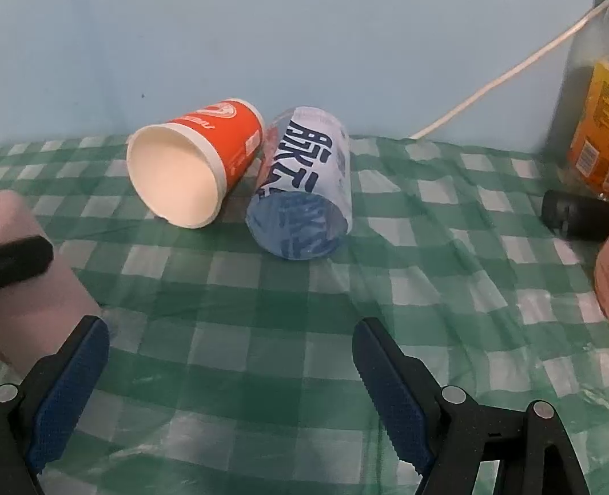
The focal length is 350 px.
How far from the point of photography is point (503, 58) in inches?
11.01

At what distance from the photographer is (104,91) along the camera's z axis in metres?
0.331

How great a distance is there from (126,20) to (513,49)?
1.297 ft

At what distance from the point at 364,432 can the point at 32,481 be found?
0.556 ft

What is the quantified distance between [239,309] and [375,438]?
0.118m

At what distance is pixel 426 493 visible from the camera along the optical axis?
5.1 centimetres

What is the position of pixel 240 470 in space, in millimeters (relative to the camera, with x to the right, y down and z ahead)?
(-28, 118, 158)

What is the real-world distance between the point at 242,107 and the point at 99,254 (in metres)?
0.174

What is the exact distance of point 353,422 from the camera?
0.179 m

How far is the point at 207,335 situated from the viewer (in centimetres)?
21.2

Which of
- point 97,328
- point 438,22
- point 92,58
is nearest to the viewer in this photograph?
point 97,328

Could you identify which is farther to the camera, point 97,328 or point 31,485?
point 97,328

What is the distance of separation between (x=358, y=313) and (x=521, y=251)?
16.0cm

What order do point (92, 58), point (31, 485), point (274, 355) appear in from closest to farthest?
point (31, 485)
point (274, 355)
point (92, 58)

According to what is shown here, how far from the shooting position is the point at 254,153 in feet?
0.977

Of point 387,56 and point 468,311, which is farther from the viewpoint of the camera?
point 387,56

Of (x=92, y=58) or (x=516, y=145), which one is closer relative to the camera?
(x=92, y=58)

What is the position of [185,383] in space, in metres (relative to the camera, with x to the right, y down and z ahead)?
(-0.067, 0.082, 0.189)

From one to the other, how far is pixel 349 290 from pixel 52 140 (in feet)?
1.405

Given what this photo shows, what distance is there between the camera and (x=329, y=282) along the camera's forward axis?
24.2 cm

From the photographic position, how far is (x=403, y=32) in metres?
0.278

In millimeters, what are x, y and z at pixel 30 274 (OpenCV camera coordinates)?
(-117, 14, 118)

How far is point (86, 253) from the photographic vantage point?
0.817 feet
